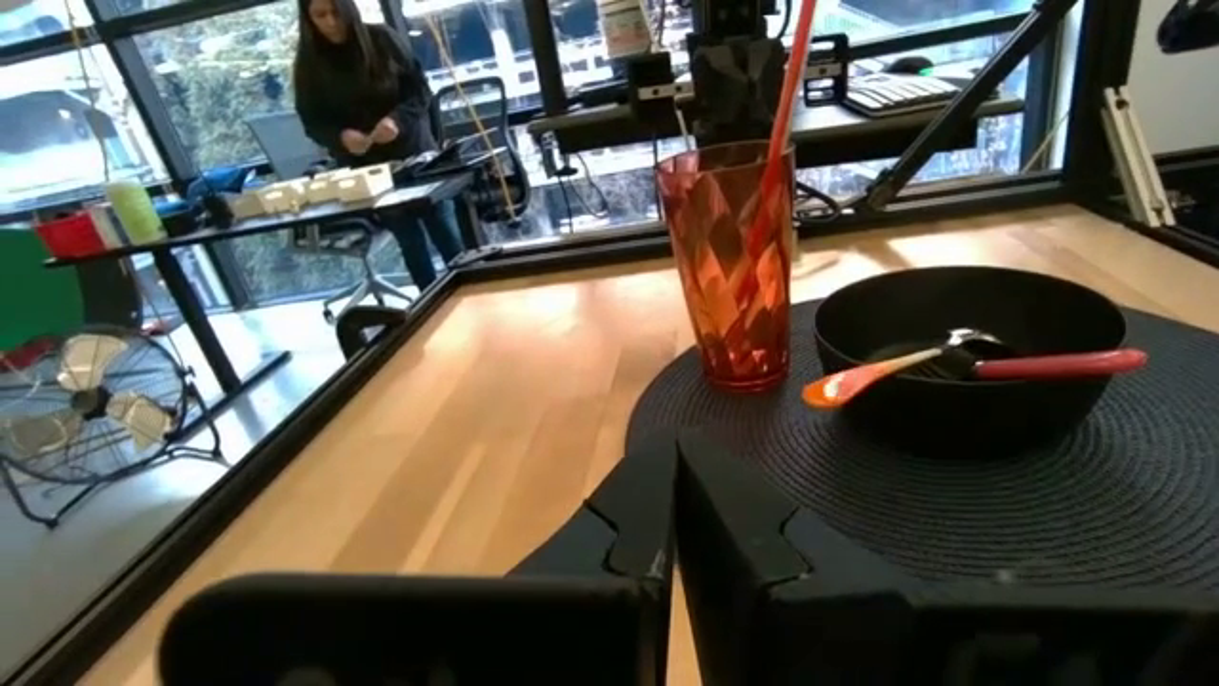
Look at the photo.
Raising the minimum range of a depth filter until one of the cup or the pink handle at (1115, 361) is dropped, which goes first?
The pink handle

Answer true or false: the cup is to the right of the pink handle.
False

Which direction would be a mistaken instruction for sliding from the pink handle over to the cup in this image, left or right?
Right

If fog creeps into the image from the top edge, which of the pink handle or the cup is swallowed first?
The cup

